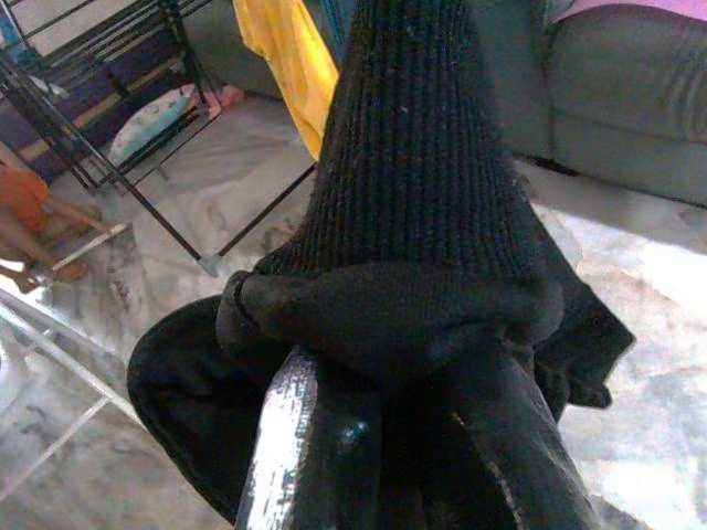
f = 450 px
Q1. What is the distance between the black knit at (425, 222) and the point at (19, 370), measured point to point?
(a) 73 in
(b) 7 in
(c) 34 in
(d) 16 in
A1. c

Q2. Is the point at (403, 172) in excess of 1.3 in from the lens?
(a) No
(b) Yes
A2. b

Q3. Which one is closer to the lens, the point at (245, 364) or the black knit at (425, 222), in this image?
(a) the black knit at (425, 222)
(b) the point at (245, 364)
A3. a

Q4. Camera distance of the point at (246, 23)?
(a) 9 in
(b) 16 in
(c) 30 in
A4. c

